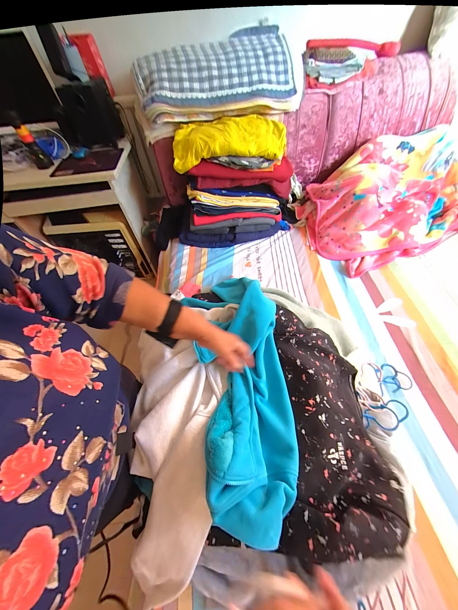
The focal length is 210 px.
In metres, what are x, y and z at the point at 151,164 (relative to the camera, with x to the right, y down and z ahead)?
(-0.456, -0.826, 1.208)

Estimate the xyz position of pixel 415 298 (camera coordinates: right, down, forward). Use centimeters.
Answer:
(75.6, -2.8, 83.5)

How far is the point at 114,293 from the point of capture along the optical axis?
1.019ft

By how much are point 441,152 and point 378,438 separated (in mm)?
1369

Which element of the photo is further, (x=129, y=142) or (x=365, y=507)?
(x=129, y=142)

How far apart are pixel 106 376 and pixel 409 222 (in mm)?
1270

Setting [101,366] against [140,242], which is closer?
[101,366]

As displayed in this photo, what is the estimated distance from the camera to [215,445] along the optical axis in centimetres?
35.5

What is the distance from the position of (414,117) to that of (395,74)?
0.722 feet

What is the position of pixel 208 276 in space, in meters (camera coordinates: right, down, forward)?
(-0.099, -0.135, 0.968)

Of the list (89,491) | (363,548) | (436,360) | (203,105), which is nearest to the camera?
(89,491)

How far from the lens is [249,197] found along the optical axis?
3.145 ft

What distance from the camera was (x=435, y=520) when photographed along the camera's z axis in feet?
1.559

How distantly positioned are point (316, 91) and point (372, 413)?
4.709 feet

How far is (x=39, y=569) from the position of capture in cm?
14.8

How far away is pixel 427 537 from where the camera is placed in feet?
1.515

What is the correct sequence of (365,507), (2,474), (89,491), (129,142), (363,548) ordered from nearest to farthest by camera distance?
1. (2,474)
2. (89,491)
3. (363,548)
4. (365,507)
5. (129,142)

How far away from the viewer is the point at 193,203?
0.936 m

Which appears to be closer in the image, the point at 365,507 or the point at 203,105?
the point at 365,507

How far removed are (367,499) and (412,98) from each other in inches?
66.72

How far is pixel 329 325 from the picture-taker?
73.7cm

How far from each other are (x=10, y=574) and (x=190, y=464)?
0.312 m

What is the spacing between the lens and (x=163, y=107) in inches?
32.34
